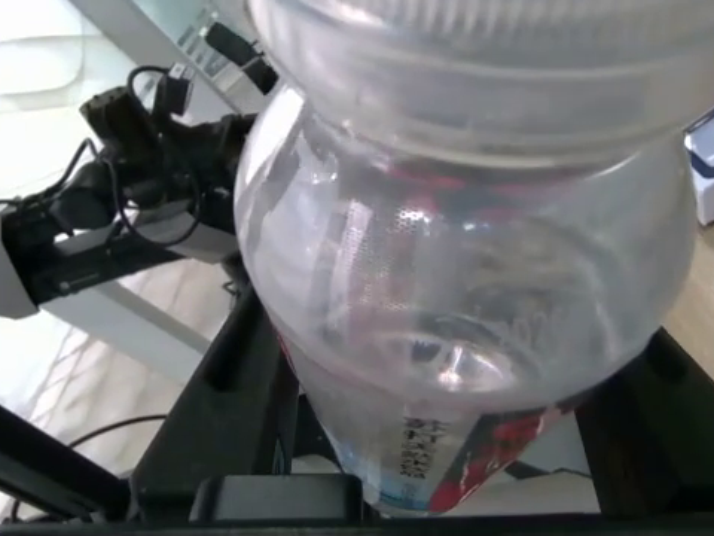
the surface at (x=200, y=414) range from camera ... 78 millimetres
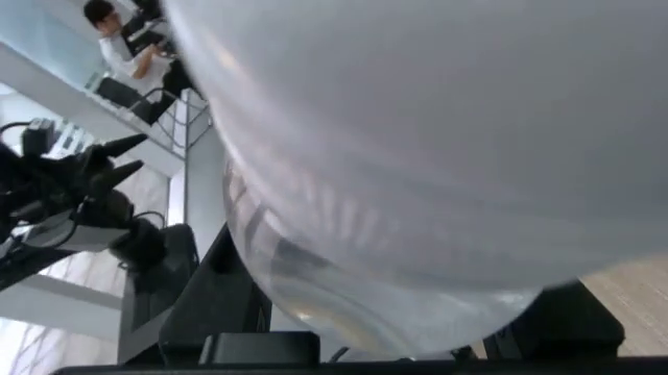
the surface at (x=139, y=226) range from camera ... 572 millimetres
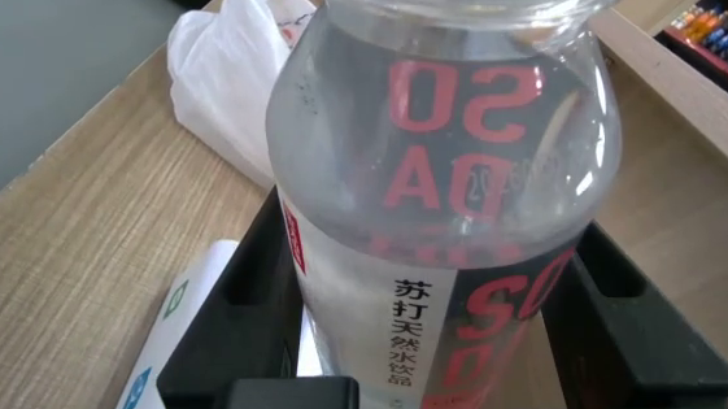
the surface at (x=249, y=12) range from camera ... 279 millimetres
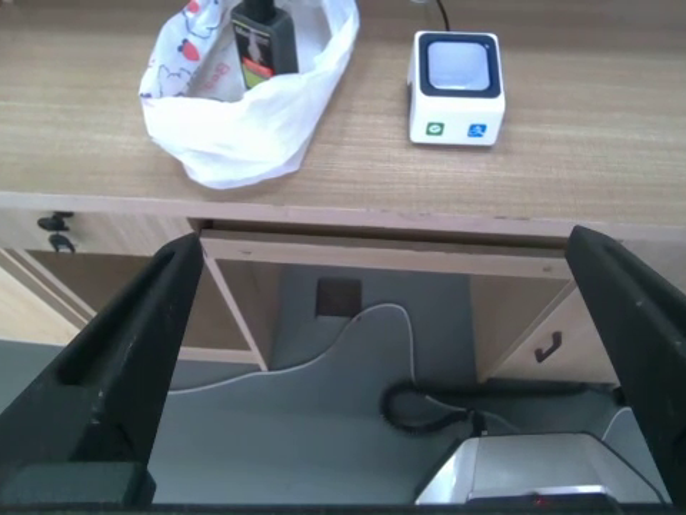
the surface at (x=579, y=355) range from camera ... 894 millimetres
